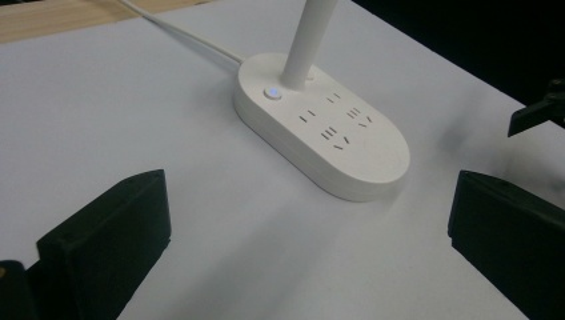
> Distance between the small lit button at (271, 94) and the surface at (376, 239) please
Approximately 14.9 cm
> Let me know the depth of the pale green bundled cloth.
I don't see any pale green bundled cloth in this image.
